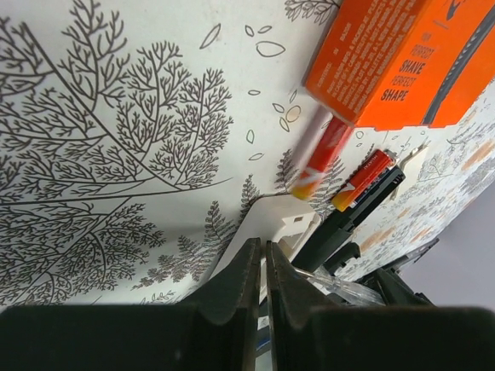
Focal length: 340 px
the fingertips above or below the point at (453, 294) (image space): above
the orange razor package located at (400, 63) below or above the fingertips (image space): above
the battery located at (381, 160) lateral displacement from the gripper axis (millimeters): right by 69
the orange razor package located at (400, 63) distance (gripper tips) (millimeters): 89
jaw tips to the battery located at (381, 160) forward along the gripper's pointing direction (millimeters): 65
